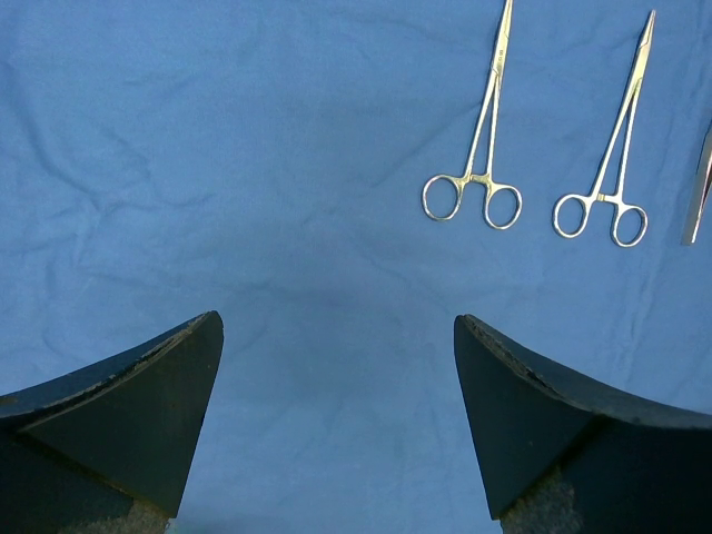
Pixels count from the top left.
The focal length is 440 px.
[request] How far ahead of the fingertips is the instrument @ <493, 89>, measured along the gripper's pointing direction in cm? Write numbers in words.
[reply] twenty centimetres
[request] Is the blue cloth @ <226, 156> inside 7 centimetres of the manipulator's finger tips? Return a boolean.
[reply] false
[request] Does the instrument @ <493, 89> sit on the left-hand side of the gripper in this picture? Return a boolean.
[reply] false
[request] Which side of the fingers is the tweezers @ <703, 178> on, and how far over in cm? Write numbers in words.
[reply] twenty-six centimetres right
[request] Along the viewing direction, how far away is the tweezers @ <703, 178> in cm? Write numbers in words.
[reply] thirty-two centimetres
